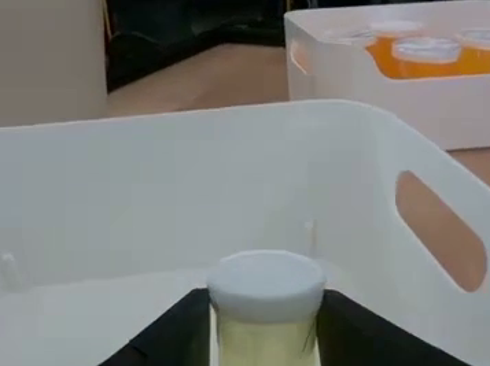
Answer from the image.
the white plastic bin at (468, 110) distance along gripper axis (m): 0.225
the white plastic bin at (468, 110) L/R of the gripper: right
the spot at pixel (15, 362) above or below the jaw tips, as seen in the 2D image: below
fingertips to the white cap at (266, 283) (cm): 1.6
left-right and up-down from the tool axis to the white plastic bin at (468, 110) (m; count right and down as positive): (0.161, -0.034)
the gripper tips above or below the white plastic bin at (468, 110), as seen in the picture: below
